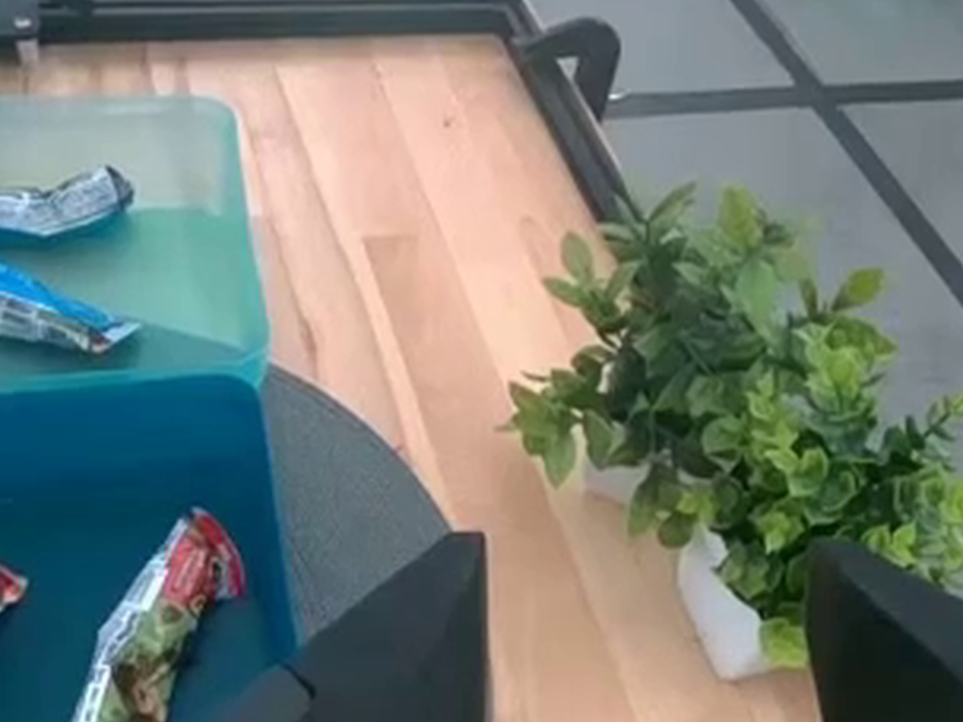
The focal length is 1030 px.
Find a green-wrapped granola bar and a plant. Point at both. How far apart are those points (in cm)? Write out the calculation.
Green-wrapped granola bar: at (188, 577), depth: about 41.7 cm
Plant: at (717, 394), depth: about 40.8 cm
Difference across the image: about 22.7 cm
Depth difference = 41.7 - 40.8 = 0.9 cm
Straight-line distance = sqrt(difference across the image^2 + depth difference^2) = sqrt(22.7^2 + 0.9^2) = 22.7 cm
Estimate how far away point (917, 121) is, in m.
2.413
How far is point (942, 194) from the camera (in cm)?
225.8
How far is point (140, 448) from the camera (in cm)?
44.6
